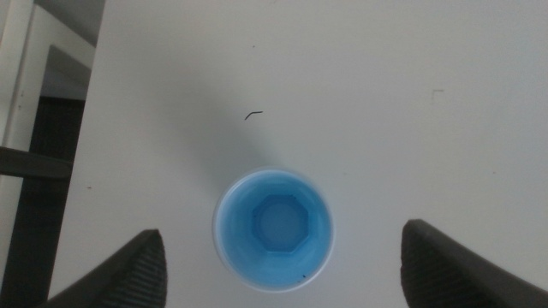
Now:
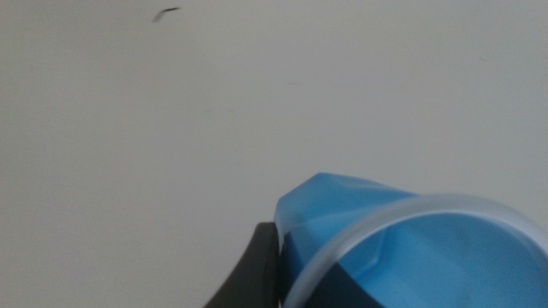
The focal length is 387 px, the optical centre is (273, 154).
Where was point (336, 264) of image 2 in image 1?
on the gripper
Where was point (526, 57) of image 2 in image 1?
[521, 173]
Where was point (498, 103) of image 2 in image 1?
[499, 206]
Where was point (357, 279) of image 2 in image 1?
on the gripper
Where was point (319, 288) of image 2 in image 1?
on the gripper
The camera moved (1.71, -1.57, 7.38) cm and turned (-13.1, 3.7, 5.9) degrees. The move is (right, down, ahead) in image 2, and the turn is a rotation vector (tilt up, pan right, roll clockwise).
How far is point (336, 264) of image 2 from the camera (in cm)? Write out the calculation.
In image 1: it moves with the camera, so can't triangulate
Depth by eye: about 9.0 cm
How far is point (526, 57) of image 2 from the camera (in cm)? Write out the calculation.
In image 1: (521, 173)
Lens distortion: small
Corrected for the turn = (521, 173) rotated by (13.1, -3.7, -5.9) degrees = (488, 61)
Disparity in x = 488 - 526 = -38 px
Pixels from centre = 488 - 273 = 215 px
Depth = (focal length * move right - pixels from centre * move ahead) / disparity = (387 * 1.71 - 215 * 7.38) / (-38) = (661.77 - 1586.7) / (-38) = -924.93 / (-38) = 24.3 cm
